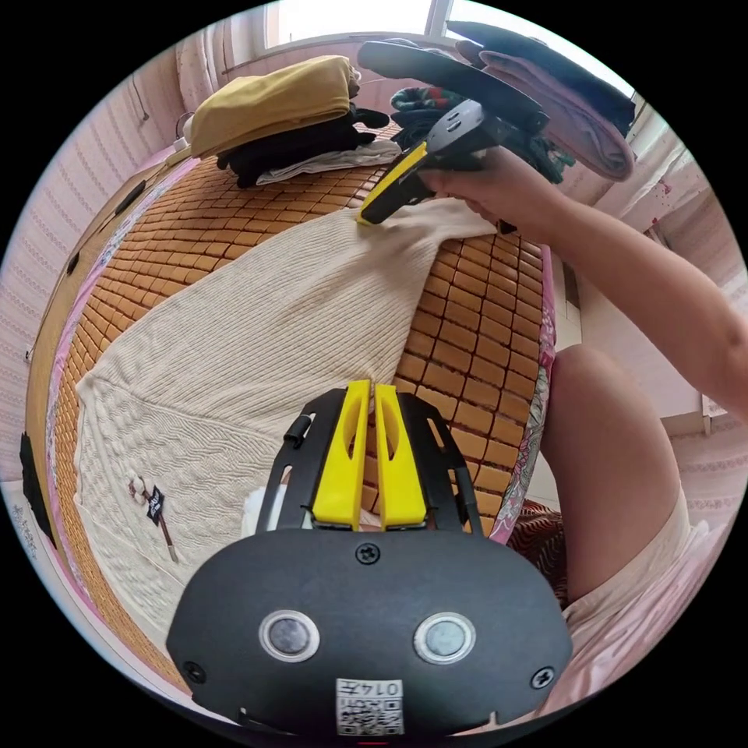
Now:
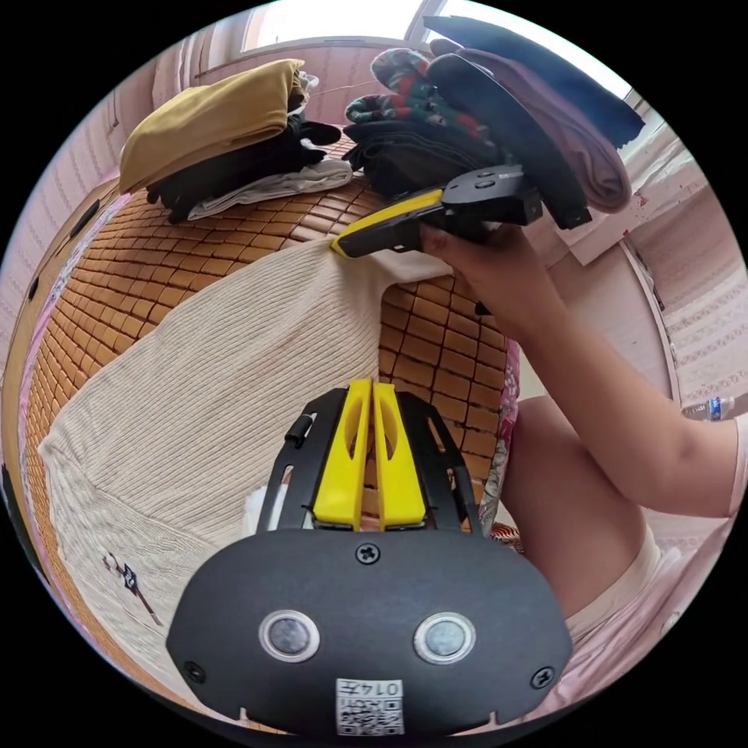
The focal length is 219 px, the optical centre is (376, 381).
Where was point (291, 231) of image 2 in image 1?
[355, 193]
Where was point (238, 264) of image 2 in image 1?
[311, 214]
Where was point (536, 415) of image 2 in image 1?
[573, 359]
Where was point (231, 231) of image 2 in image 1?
[300, 192]
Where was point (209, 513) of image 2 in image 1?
[272, 407]
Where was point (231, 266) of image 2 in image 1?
[304, 216]
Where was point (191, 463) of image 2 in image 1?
[262, 360]
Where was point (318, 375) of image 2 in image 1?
[387, 290]
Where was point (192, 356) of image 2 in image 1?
[273, 276]
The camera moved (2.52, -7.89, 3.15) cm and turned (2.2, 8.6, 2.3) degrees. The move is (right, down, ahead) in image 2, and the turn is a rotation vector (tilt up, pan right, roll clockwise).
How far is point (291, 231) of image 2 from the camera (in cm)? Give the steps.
Same point in image 1: (355, 193)
Lens distortion: too large to triangulate
Estimated depth ≈ 22.2 cm
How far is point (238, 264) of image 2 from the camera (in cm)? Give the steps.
Same point in image 1: (311, 214)
Lens distortion: too large to triangulate
Estimated depth ≈ 20.0 cm
